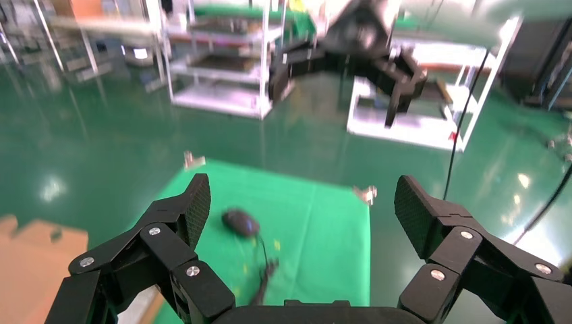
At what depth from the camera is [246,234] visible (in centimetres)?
64.8

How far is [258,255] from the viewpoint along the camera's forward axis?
0.62 m

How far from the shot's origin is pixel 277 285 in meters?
0.57

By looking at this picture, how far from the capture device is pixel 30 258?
576mm
